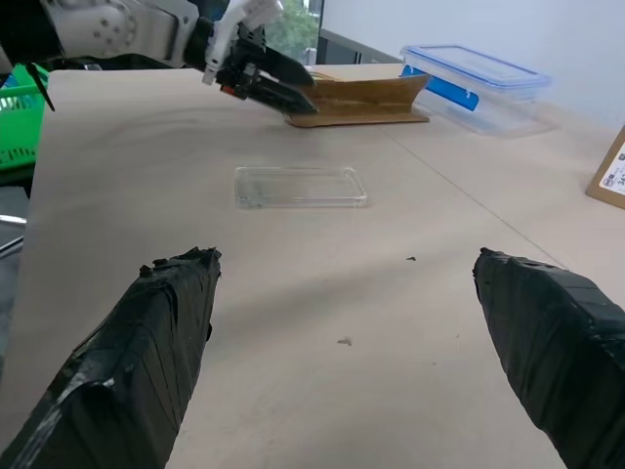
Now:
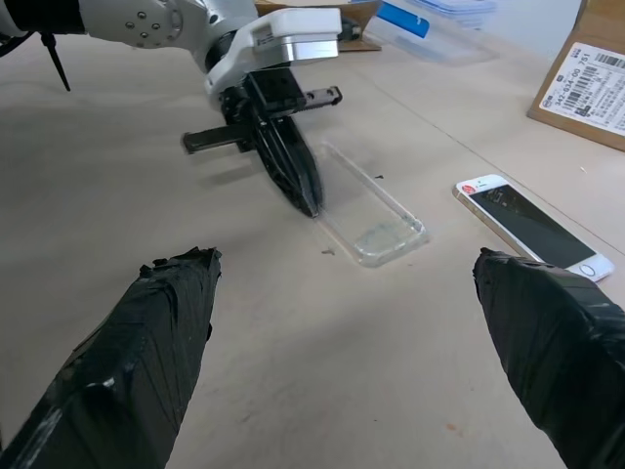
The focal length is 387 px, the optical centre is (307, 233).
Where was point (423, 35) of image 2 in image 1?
[472, 108]
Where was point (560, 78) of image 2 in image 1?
[622, 157]
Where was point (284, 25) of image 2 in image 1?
moved
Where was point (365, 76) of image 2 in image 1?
[408, 147]
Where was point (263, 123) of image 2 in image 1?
moved
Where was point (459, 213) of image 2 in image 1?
hidden
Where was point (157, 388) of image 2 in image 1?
on the gripper
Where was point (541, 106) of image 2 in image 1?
[601, 184]
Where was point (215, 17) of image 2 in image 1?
moved
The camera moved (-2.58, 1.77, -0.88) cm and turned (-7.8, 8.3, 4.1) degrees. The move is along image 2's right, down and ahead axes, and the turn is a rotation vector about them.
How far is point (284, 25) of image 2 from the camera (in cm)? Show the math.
Same point in image 1: it moved, so can't triangulate
Estimated depth: about 20.5 cm
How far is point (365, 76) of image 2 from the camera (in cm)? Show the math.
Same point in image 1: (408, 147)
Lens distortion: small
Corrected for the turn = (408, 147) rotated by (7.8, -8.3, -4.1) degrees = (344, 87)
Shift in x = 344 - 365 = -21 px
Pixels from centre = 344 - 307 = 37 px
Depth = (focal length * move right - pixels from centre * move ahead) / shift = (387 * (-2.58) - 37 * (-0.88)) / (-21) = (-998.46 - (-32.56)) / (-21) = -965.9 / (-21) = 46.0 cm
